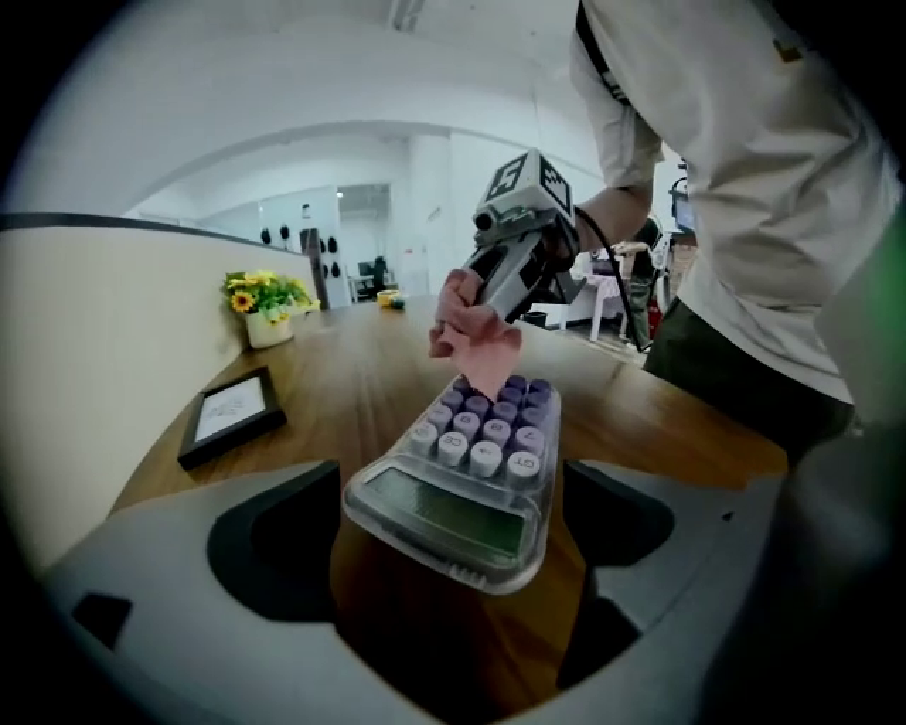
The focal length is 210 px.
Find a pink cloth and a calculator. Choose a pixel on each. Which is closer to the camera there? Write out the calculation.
Pink cloth: at (483, 346), depth ≈ 15.2 cm
Calculator: at (460, 494), depth ≈ 8.9 cm
Comparison: 8.9 < 15.2
Closer to the camera: calculator
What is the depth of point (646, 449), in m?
0.128
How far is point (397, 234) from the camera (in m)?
3.129
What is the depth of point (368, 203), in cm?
320.7
